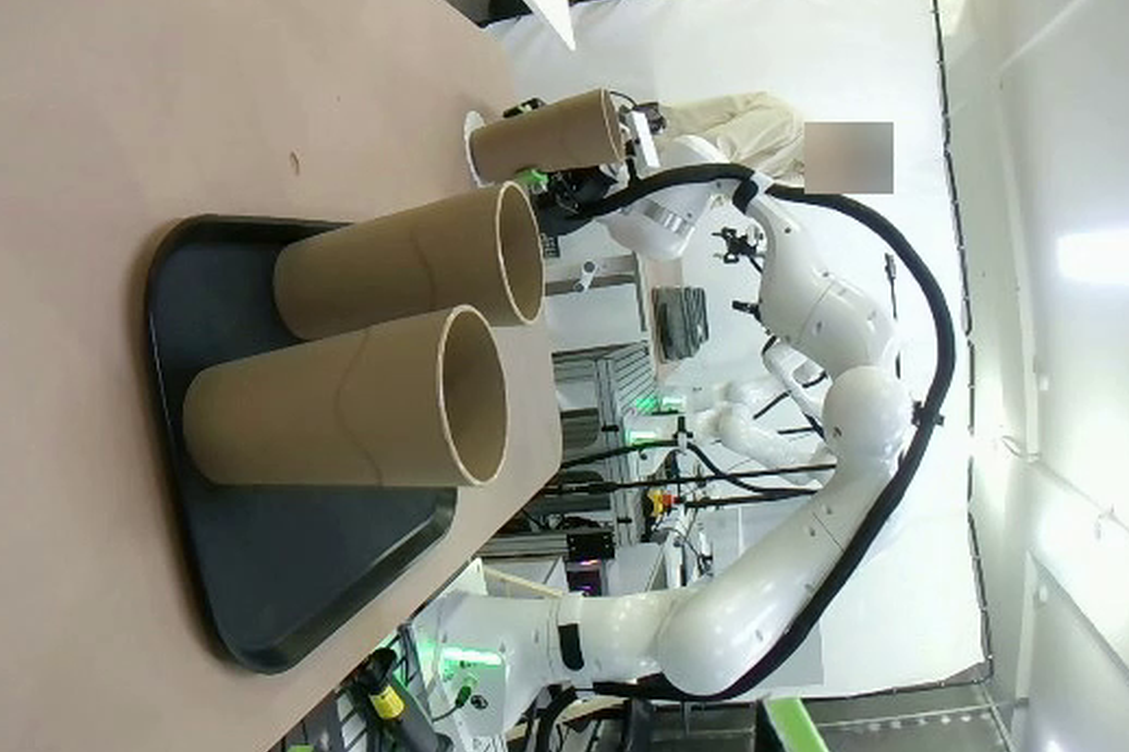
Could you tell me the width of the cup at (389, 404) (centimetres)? 7.0 centimetres
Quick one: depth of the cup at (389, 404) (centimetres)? 33.8 centimetres
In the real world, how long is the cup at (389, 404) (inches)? 6.6 inches
